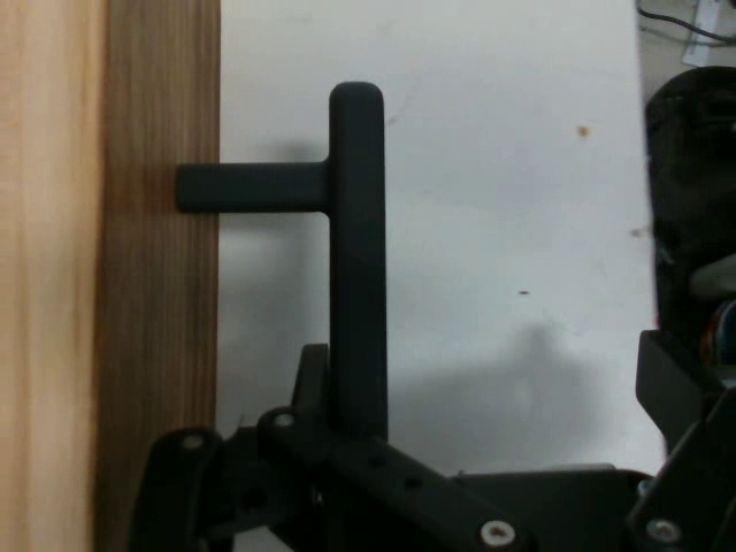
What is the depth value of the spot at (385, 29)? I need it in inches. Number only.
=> 9.9
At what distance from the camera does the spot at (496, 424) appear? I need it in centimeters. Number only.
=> 23.3
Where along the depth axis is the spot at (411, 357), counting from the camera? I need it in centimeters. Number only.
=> 23.6
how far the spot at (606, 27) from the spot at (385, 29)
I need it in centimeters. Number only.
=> 7.8
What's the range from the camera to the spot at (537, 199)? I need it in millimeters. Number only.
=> 242
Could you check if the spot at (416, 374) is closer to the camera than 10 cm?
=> No.
